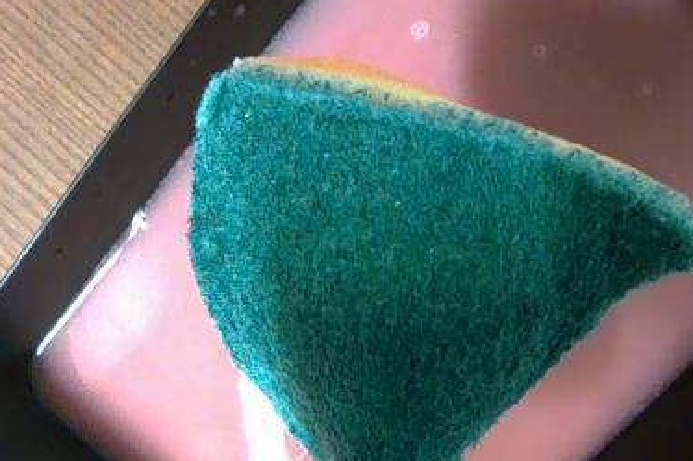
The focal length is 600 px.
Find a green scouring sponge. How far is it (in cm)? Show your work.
Location: (423, 241)
Edges: (241, 62), (536, 380)
Size in pixels = √((536 - 241)² + (380 - 62)²) = 434 px
Physical size ≈ 5.6 cm
Distance from the camera = focal length · physical size / size in pixels = 600 · 5.6 / 434 = 7.7 cm
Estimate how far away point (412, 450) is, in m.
0.077
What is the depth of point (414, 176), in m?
0.073
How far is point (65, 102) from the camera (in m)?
0.210
